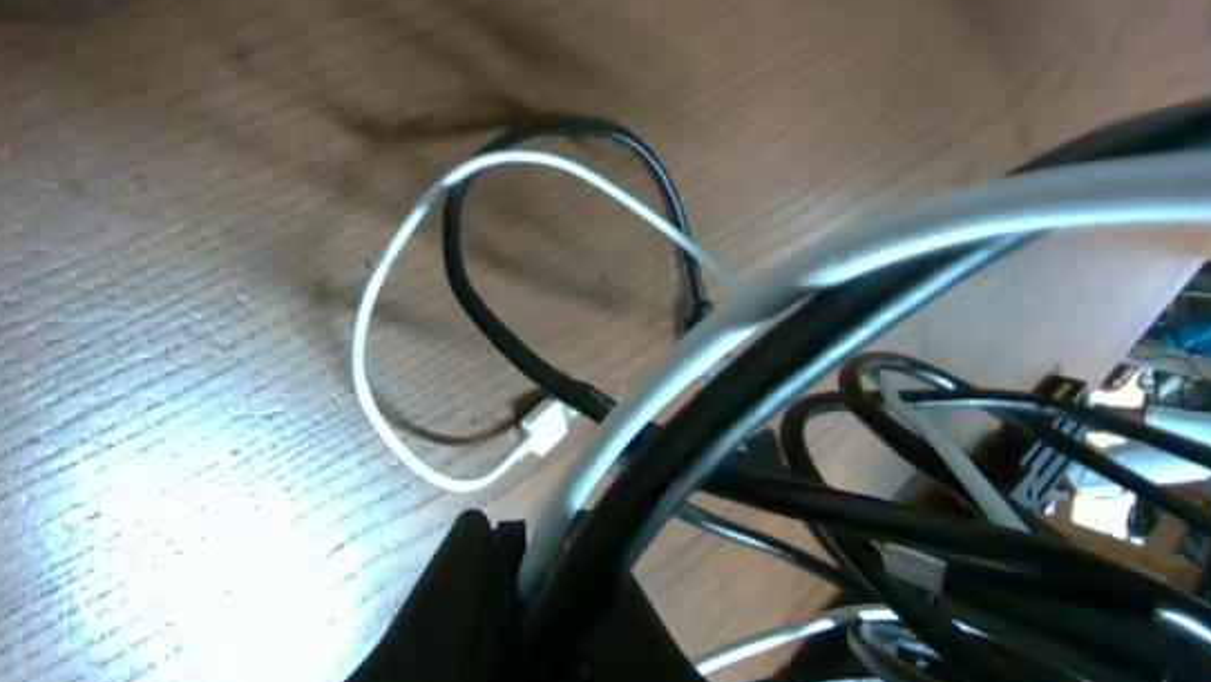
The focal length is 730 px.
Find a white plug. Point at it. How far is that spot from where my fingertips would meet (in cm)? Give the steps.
Where the fingertips would meet: at (519, 553), depth ≈ 9.5 cm
White plug: at (546, 425), depth ≈ 25.6 cm
Ahead = object depth − fingertip depth = 25.6 − 9.5 = 16.1 cm
Right of the fingertips ≈ 0.8 cm
Down from the fingertips ≈ 1.2 cm
Distance = √(ahead² + right² + down²) = √(16.1² + 0.8² + 1.2²) = 16.2 cm
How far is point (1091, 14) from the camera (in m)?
0.455
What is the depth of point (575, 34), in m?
0.233
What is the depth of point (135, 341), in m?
0.176
